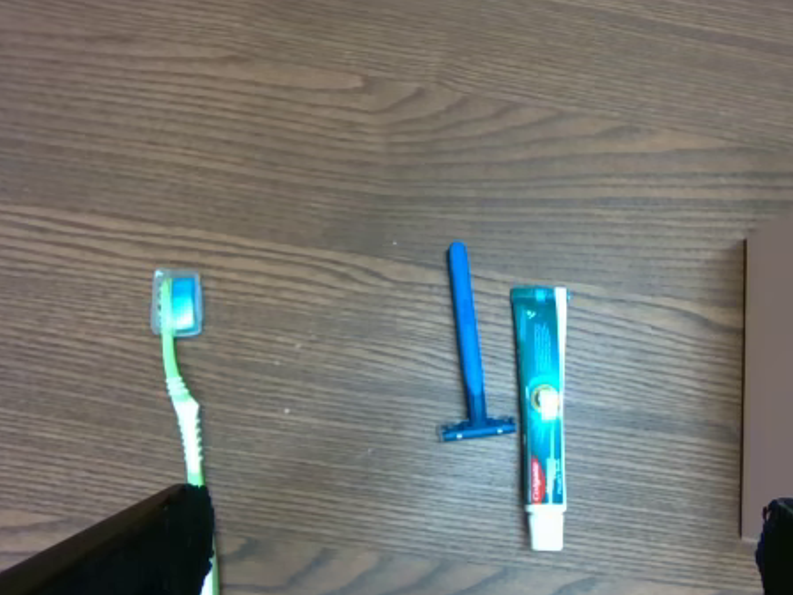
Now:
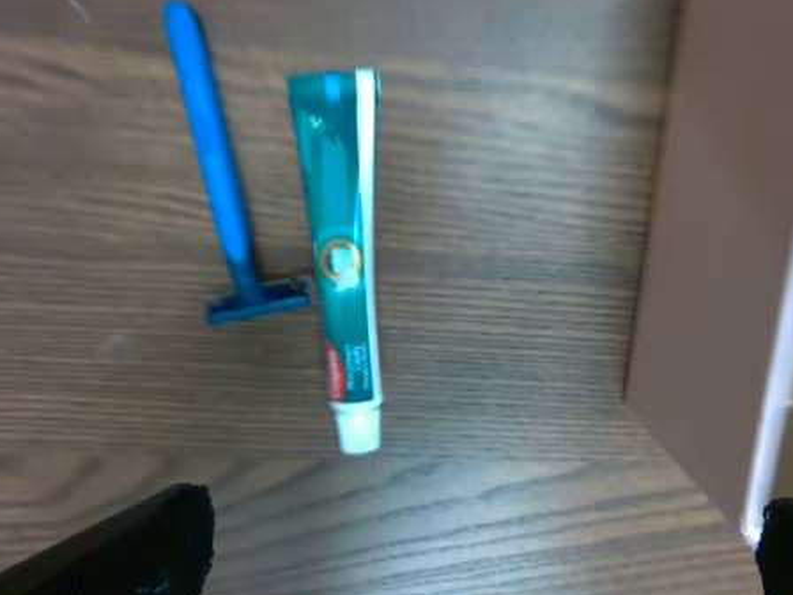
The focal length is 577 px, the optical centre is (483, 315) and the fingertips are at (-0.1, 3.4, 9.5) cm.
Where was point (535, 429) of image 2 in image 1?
[673, 555]
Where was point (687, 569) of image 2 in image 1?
out of view
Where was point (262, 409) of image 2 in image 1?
[463, 518]
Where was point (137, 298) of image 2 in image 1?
[389, 421]
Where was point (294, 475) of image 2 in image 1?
[481, 581]
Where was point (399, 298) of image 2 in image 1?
[572, 437]
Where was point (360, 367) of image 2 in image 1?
[555, 476]
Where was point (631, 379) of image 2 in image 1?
[743, 517]
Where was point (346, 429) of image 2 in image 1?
[537, 529]
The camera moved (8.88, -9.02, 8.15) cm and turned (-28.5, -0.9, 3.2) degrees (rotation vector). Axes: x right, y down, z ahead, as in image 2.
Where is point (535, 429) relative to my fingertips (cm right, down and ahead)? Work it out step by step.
Match in image 1: (673, 555)
Lens distortion: small
Corrected for the turn = (673, 555) rotated by (28.5, 0.9, -3.2) degrees = (674, 245)
Disparity in y = 245 - 429 = -184 px
Pixels from centre = 245 - 315 = -70 px
Depth = (focal length × move down - pixels from centre × move ahead) / disparity = (577 × (-9.02) - (-70) × 8.15) / (-184) = (-5204.54 - (-570.5)) / (-184) = -4634.04 / (-184) = 25.2 cm
Right of the camera = (x - centre x) × depth / focal length = (535 - 483) × 25.2 / 577 = 2.3 cm
Down from the camera = (y - centre y) × depth / focal length = (429 - 315) × 25.2 / 577 = 5.0 cm
Offset = (right, down, depth) - fingertips = (2.3, 5.0, 25.2) - (-0.1, 3.4, 9.5) = (2.4, 1.6, 15.7) cm
Is that point where the fingertips would close? no
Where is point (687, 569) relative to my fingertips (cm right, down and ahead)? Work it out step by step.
Match in image 1: out of view, so can't triangulate
Estimated depth ≈ 27.8 cm
Right of the camera ≈ 9.9 cm
Down from the camera ≈ 12.4 cm
Offset = (right, down, depth) - fingertips = (9.9, 12.4, 27.8) - (-0.1, 3.4, 9.5) = (10.0, 9.0, 18.3) cm
Is that point where the fingertips would close? no
